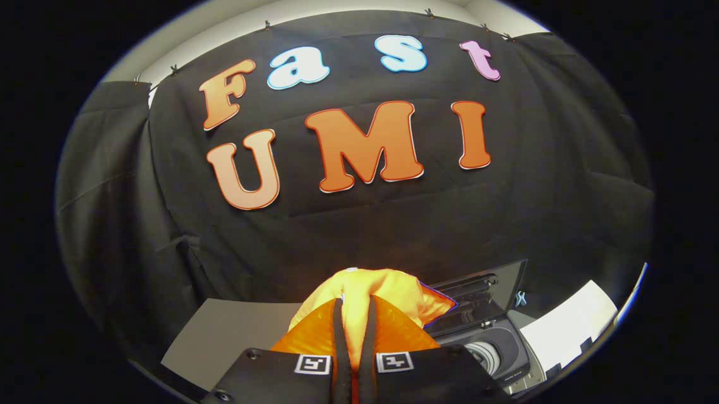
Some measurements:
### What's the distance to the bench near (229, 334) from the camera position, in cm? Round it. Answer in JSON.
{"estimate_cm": 38}

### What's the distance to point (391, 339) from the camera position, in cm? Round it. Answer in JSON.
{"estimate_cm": 8}

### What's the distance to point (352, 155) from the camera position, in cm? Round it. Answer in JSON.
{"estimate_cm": 67}

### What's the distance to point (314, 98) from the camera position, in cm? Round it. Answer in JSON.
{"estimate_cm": 60}

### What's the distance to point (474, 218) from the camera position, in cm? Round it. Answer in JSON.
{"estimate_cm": 77}

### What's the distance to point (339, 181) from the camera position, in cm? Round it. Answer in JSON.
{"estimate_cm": 69}

